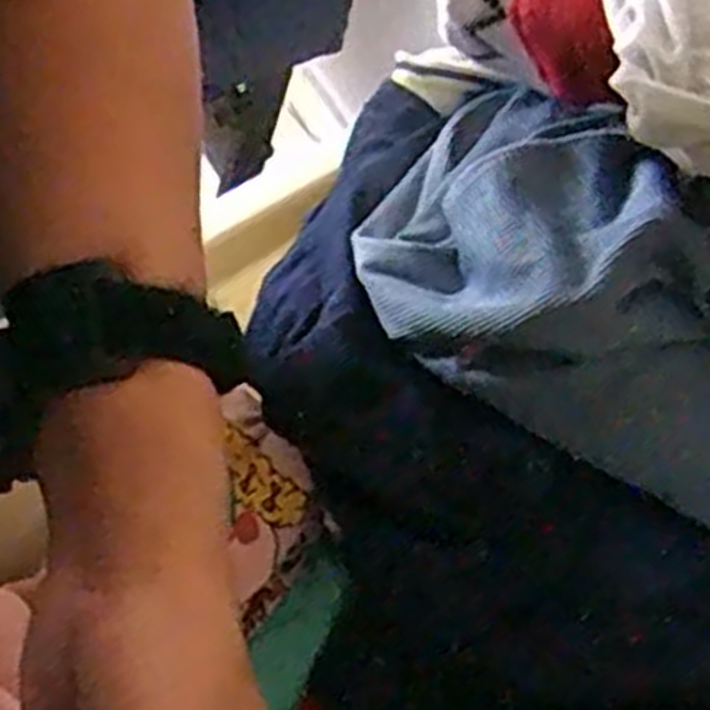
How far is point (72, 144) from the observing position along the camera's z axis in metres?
0.302

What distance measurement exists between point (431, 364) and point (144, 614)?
0.174m

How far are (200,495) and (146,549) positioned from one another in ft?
0.066

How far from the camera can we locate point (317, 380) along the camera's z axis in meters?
0.440

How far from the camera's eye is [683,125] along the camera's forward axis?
0.298 meters

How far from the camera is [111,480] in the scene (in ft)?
0.914

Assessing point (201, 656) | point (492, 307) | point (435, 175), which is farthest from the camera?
point (435, 175)

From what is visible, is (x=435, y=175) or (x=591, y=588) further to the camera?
(x=435, y=175)

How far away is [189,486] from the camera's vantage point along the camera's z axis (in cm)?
28.4

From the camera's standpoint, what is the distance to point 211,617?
0.888 feet

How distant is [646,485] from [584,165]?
12.0cm

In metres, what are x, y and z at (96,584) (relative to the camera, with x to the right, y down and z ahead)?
(-0.062, 0.055, 0.273)

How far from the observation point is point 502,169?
39.4cm

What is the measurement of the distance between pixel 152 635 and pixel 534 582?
187 mm

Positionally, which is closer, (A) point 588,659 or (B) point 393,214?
(A) point 588,659

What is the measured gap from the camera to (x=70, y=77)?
0.305 metres

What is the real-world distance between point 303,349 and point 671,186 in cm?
15.6

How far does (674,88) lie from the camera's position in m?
0.301

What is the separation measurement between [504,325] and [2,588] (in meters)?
0.236

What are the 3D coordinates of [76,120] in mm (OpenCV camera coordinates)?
(-74, -63, 303)

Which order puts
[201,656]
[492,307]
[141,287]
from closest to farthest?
[201,656] → [141,287] → [492,307]

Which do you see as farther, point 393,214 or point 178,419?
point 393,214

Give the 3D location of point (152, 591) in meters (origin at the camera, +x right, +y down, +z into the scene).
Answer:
(-0.048, 0.056, 0.267)
